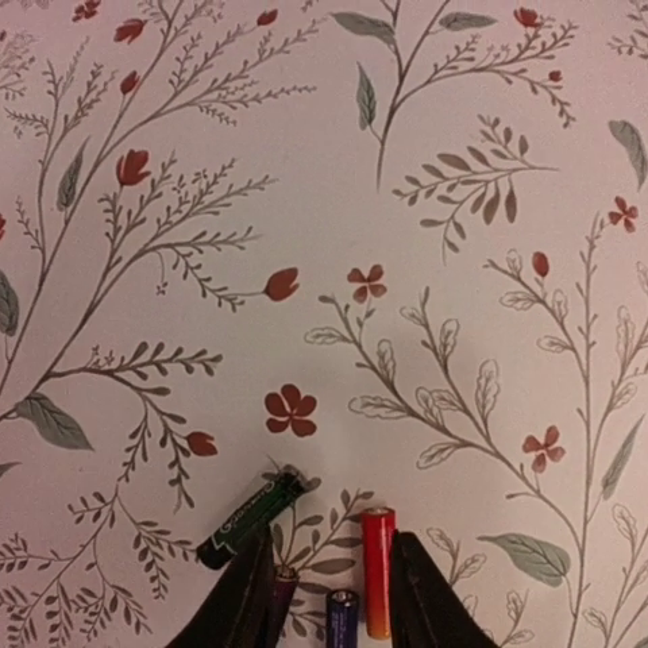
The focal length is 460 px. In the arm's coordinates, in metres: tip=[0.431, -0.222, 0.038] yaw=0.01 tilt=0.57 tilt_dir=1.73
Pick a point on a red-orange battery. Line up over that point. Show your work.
Red-orange battery: pixel (378, 520)
Spot straight below the gripper: (344, 503)
Offset right in the image ~ 0.010 m
Offset up in the image ~ -0.003 m
Image right, in the arm's axes = (cos(yaw), sin(yaw)) = (cos(0.01), sin(0.01)) = (1.000, 0.010)
Image up, in the arm's axes = (-sin(yaw), cos(yaw)) = (-0.010, 1.000)
Move = offset right * image right + offset up * image up = 0.010 * (1.000, 0.010) + (-0.003) * (-0.010, 1.000) = (0.010, -0.003) m
New position = tip + move = (0.431, -0.222) + (0.010, -0.003) = (0.441, -0.225) m
Length of the move = sqrt(0.010**2 + (-0.003)**2) = 0.010 m
Already lined up (within 0.02 m)? 0.010 < 0.02, so yes
